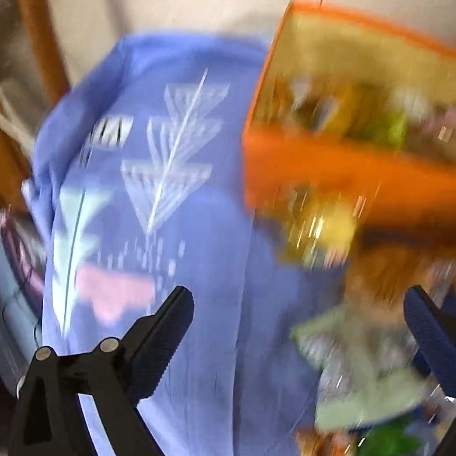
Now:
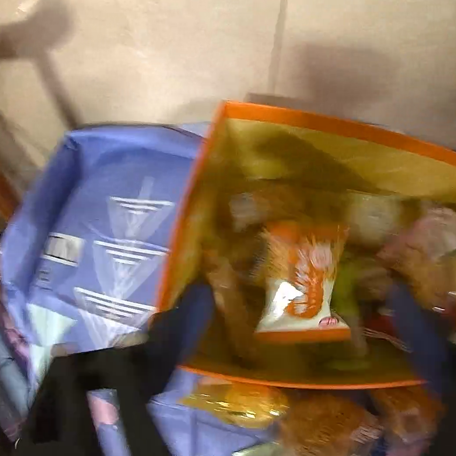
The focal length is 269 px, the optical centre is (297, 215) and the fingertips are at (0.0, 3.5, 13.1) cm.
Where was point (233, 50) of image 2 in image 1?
out of view
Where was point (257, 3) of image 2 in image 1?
out of view
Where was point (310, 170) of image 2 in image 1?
[358, 68]
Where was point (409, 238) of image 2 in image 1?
[443, 121]
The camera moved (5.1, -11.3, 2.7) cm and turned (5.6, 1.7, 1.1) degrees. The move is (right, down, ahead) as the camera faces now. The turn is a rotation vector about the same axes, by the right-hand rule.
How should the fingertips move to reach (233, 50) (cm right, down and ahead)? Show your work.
Same point in image 1: out of view, so can't triangulate
Depth ≈ 23.5 cm
Right of the camera ≈ -6.7 cm
Down from the camera ≈ -17.2 cm
From the fingertips = (right, down, depth) - fingertips = (-6.7, -17.2, 23.5) - (0.0, 3.5, 13.1) = (-6.7, -20.7, 10.4) cm
Would the fingertips close on that exact spot? no
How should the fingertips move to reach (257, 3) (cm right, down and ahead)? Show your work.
Same point in image 1: out of view, so can't triangulate
Depth ≈ 18.9 cm
Right of the camera ≈ -3.7 cm
Down from the camera ≈ -19.7 cm
From the fingertips = (right, down, depth) - fingertips = (-3.7, -19.7, 18.9) - (0.0, 3.5, 13.1) = (-3.7, -23.2, 5.8) cm
Would the fingertips close on that exact spot? no
